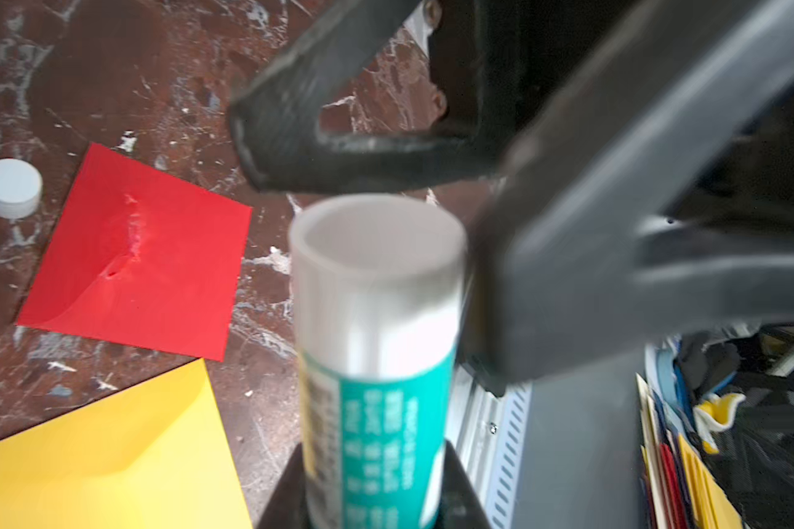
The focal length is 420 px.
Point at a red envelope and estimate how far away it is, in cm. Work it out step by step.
Location: (144, 256)
Edge pixels: (119, 343), (153, 168)
Span in pixels = sqrt((153 - 119)**2 + (343 - 168)**2) = 178 px
Real span ~ 10.8 cm
Distance = focal length * real span / span in pixels = 420 * 10.8 / 178 = 25.5 cm
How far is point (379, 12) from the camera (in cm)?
7.4
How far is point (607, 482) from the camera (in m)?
0.52
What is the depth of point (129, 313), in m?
0.24
